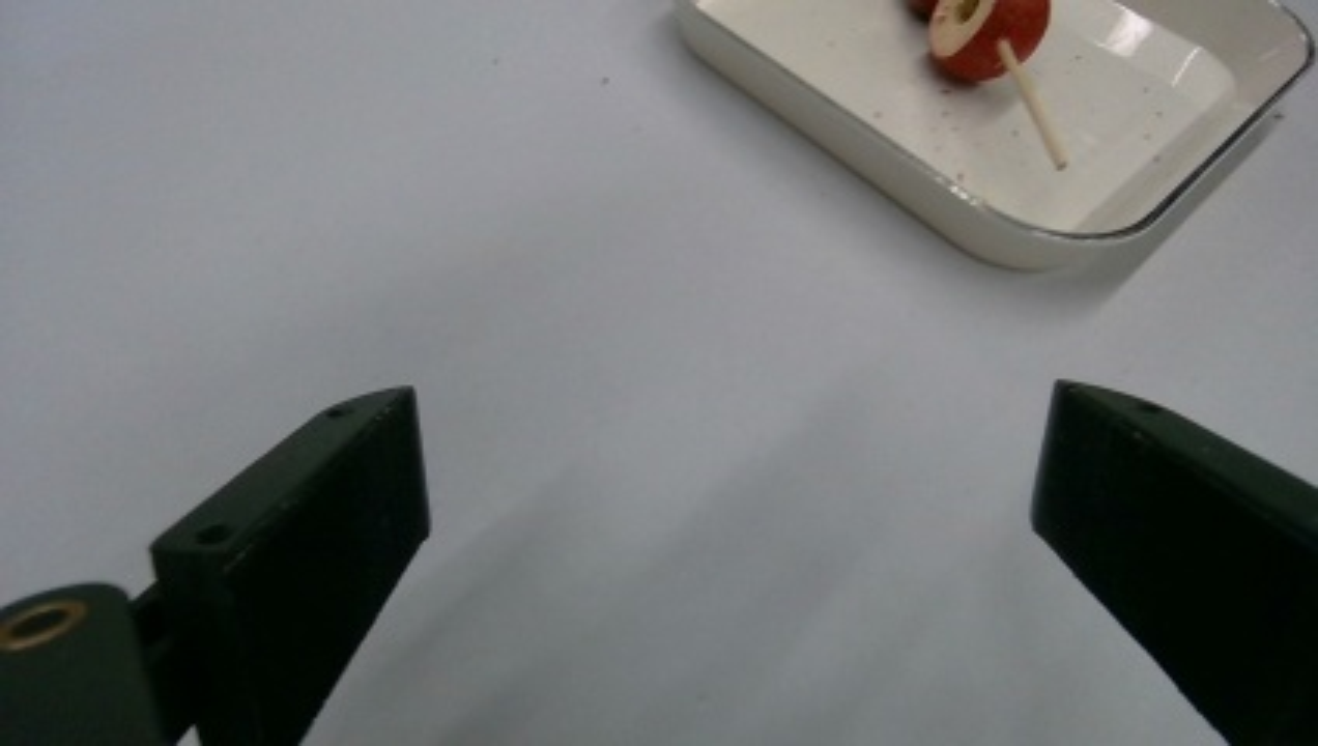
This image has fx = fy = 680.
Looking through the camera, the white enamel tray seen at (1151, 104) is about 19.7 cm away.
